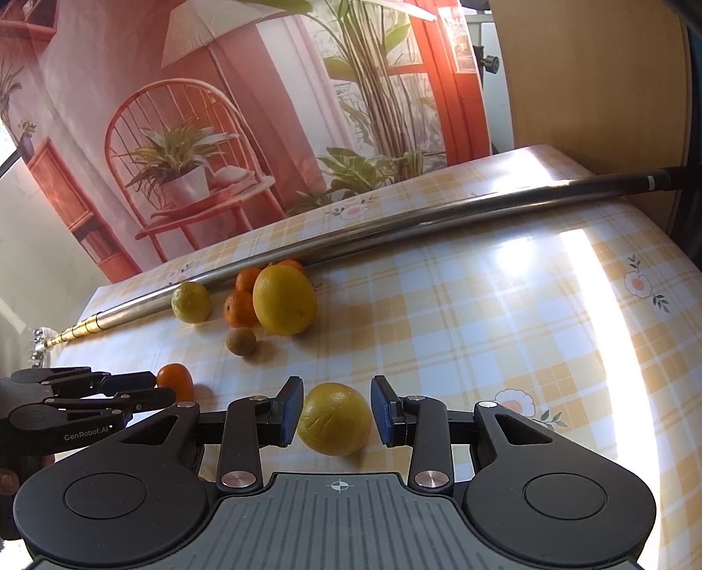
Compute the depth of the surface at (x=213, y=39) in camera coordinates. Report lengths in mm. About 455 millimetres.
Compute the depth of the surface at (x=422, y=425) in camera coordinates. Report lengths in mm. About 81 millimetres.
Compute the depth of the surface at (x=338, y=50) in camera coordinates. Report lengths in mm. About 486 millimetres.
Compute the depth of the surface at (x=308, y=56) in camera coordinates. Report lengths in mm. About 498 millimetres.
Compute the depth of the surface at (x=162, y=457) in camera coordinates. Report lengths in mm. About 59 millimetres.
